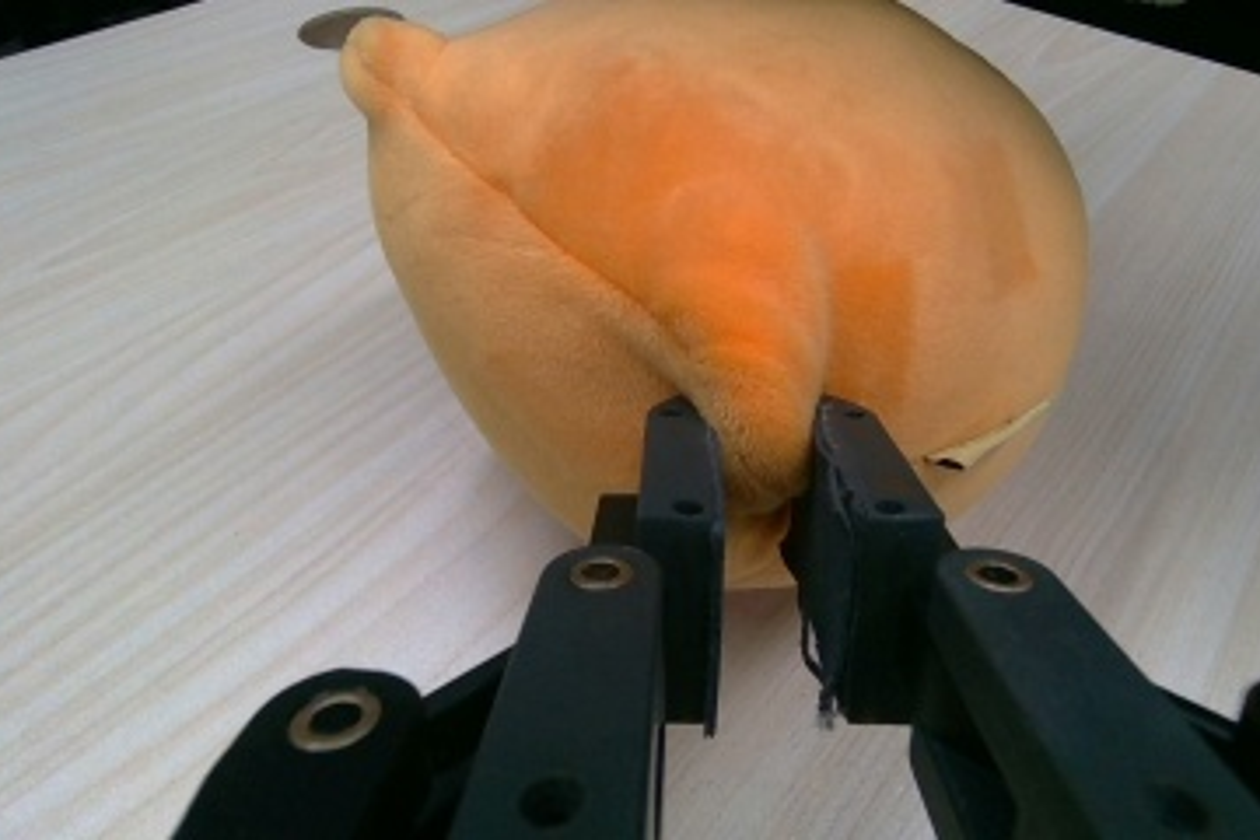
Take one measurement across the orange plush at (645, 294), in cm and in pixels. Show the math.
Actual size ~ 11.2 cm
Opposite edges: (407, 294), (1079, 294)
Size in pixels = 1079 - 407 = 672 px
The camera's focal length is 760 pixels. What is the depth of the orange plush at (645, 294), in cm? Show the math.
Distance = focal length * actual size / size in pixels = 760 * 11.2 / 672 = 12.7 cm
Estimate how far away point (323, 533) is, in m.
0.180
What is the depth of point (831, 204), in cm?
12.2
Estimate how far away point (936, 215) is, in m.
0.125
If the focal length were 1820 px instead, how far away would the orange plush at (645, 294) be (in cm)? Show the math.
Distance = focal length * actual size / size in pixels = 1820 * 11.2 / 672 = 30.3 cm
